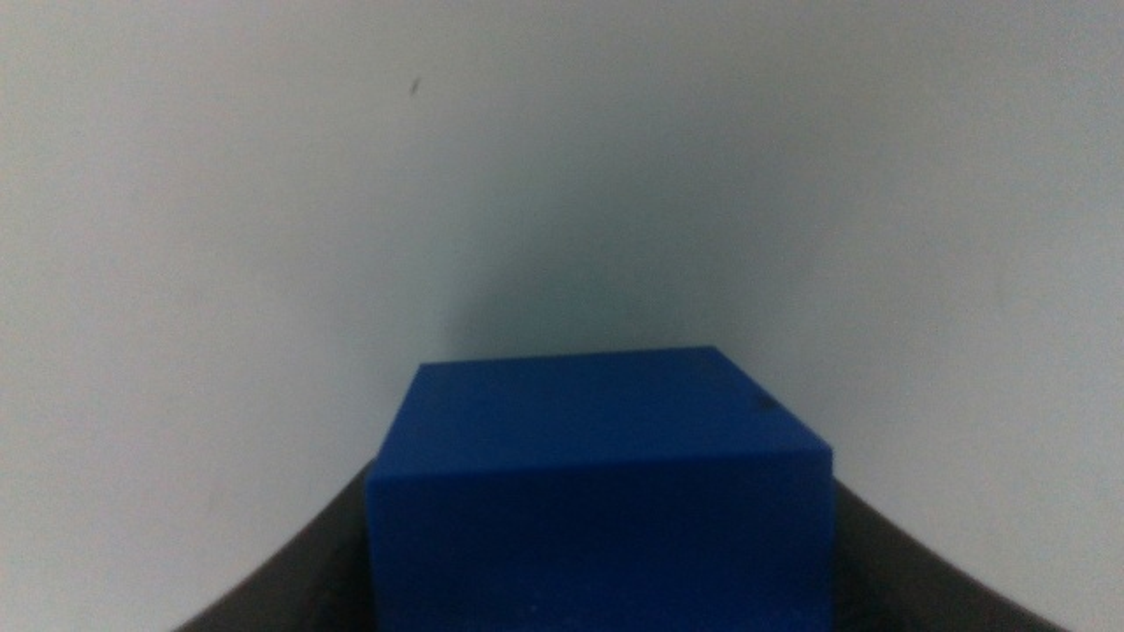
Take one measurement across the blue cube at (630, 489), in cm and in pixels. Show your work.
True span ≈ 5.5 cm
Edges: (366, 489), (831, 489)
Span in the image = 831 − 366 = 465 px
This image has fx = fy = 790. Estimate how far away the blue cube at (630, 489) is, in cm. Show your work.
Depth = focal length × true span / span in the image = 790 × 5.5 / 465 = 9.3 cm
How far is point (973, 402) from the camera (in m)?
0.152
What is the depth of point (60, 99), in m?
0.125
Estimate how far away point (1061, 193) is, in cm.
14.5
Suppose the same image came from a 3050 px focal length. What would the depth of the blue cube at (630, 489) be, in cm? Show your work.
Depth = focal length × true span / span in the image = 3050 × 5.5 / 465 = 36.1 cm
